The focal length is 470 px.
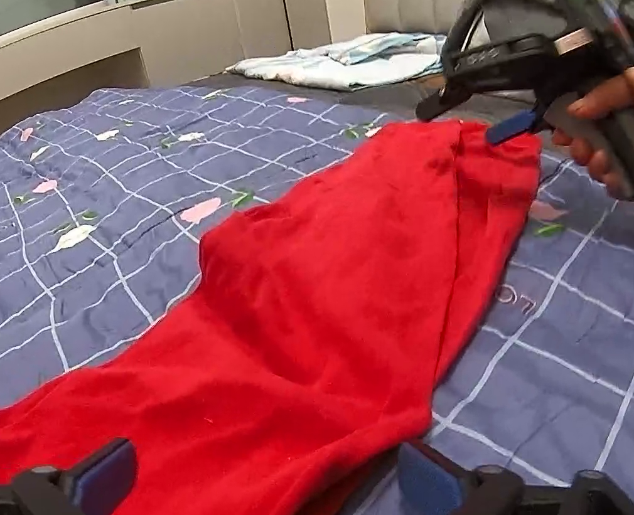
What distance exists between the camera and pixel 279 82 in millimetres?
1069

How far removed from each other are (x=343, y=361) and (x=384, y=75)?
0.90 m

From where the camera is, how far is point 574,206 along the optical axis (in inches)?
13.69

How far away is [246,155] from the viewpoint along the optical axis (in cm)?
51.9

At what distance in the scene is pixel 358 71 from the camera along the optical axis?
0.98 m

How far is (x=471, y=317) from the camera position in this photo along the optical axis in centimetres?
23.1

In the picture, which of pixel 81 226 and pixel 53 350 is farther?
pixel 81 226

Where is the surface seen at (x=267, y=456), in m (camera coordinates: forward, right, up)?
(0.177, -0.020, -0.081)

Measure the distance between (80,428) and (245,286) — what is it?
0.11m

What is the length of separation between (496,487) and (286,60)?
1263mm

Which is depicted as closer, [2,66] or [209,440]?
[209,440]

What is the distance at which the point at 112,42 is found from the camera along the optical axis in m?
1.50

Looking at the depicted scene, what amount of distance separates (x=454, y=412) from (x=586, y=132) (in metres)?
0.23

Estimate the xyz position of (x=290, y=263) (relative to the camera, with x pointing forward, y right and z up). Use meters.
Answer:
(0.252, -0.014, -0.003)

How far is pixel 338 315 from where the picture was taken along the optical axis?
0.22m

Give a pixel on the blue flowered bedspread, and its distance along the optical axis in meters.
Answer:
(43, 249), 0.420 meters

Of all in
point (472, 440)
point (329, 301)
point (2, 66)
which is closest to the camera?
point (472, 440)

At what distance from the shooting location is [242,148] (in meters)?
0.54
